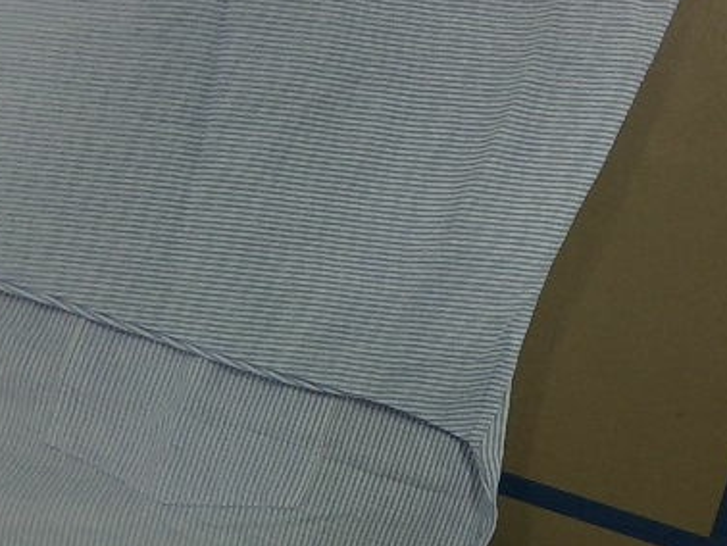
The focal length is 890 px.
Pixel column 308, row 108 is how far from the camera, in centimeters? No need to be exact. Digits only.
39
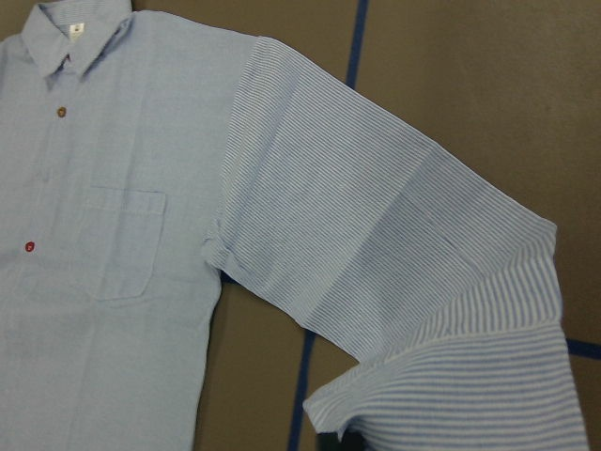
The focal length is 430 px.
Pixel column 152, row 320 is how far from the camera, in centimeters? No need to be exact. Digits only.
42
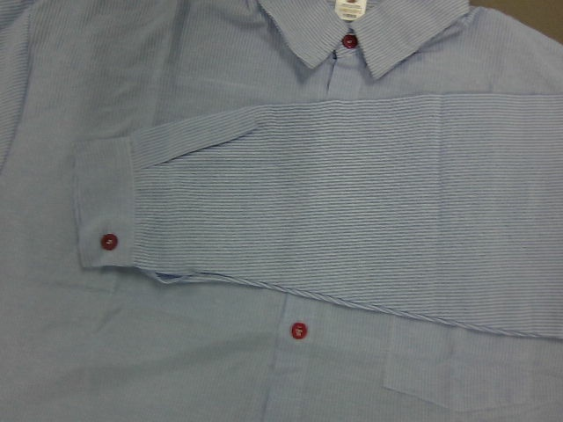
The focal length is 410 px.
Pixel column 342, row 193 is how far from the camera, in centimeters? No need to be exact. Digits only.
32
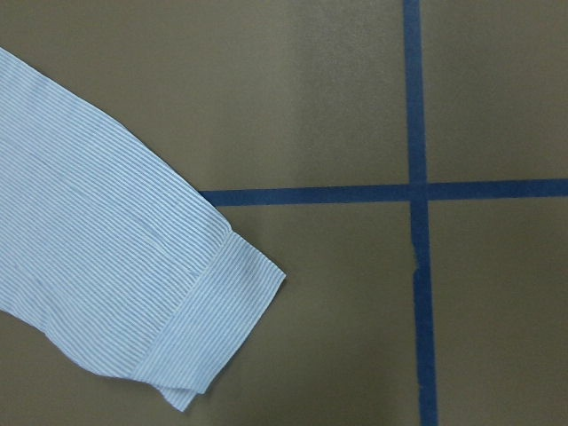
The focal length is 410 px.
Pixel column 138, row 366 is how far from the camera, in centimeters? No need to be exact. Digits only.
24
